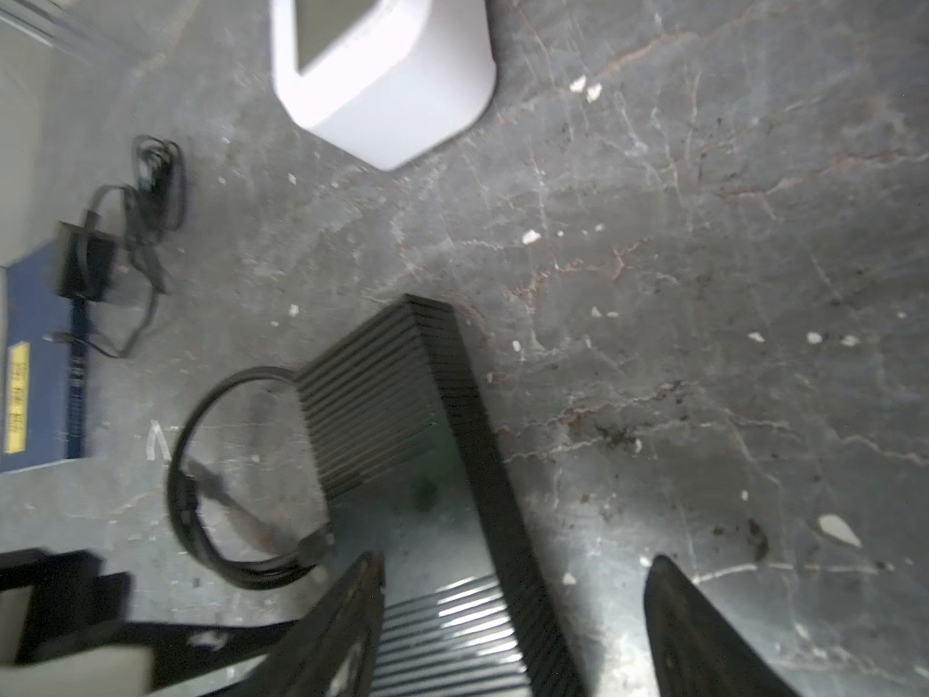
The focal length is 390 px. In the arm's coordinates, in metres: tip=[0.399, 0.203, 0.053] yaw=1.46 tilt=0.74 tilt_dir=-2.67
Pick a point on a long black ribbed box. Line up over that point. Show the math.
Long black ribbed box: pixel (420, 499)
Spot straight below the gripper: (568, 523)
Error right in the image ≈ -0.042 m
Error up in the image ≈ 0.008 m
Image right, in the arm's axes = (cos(yaw), sin(yaw)) = (cos(1.46), sin(1.46)) = (0.111, 0.994)
Image up, in the arm's axes = (-sin(yaw), cos(yaw)) = (-0.994, 0.111)
Move = error right × image right + error up × image up = -0.042 × (0.111, 0.994) + 0.008 × (-0.994, 0.111) = (-0.013, -0.041) m
Goal = tip + move = (0.399, 0.203) + (-0.013, -0.041) = (0.386, 0.162) m
Distance to move = √((-0.013)² + (-0.041)²) = 0.043 m
Lined up to begin with (within 0.02 m)? 0.043 ≥ 0.02, so no
